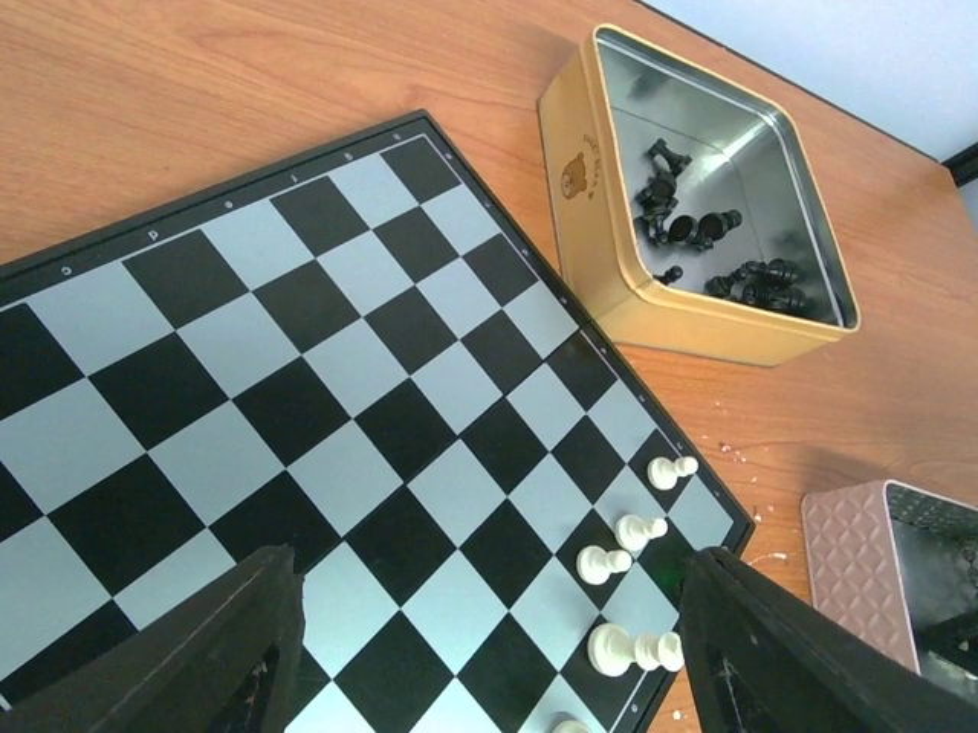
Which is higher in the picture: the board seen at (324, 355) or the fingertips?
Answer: the board seen at (324, 355)
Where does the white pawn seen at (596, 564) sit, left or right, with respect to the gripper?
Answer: right
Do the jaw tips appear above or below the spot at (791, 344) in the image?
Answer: below
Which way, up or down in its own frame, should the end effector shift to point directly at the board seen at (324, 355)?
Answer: down
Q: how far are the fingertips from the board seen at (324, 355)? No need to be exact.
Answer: 16 centimetres
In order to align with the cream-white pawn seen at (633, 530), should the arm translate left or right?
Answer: right
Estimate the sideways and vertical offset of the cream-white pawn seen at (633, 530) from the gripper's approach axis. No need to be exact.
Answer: right 6 centimetres, down 11 centimetres
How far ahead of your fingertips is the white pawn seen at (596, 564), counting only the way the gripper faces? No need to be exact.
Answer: 12 centimetres
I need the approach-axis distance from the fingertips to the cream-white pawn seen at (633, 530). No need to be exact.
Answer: 14 centimetres
